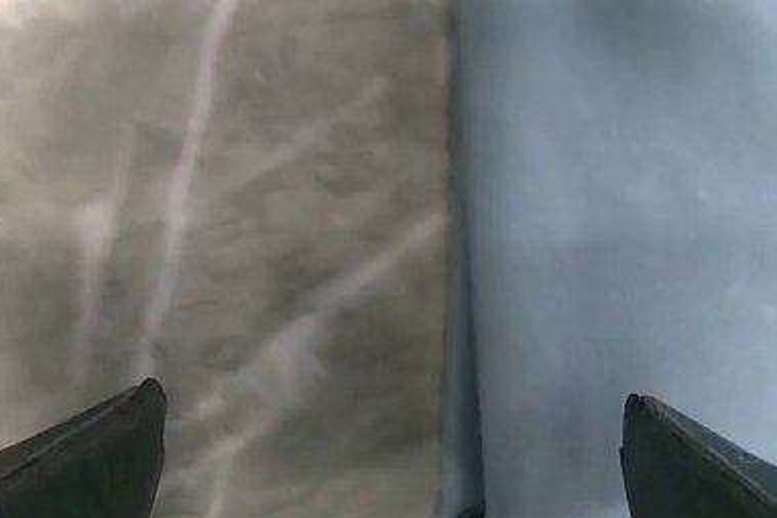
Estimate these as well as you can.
Query: In this wrist-cam shot, is the blue cloth @ x=765, y=96 on the left or the right side of the fingers? Return JSON.
Result: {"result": "right"}
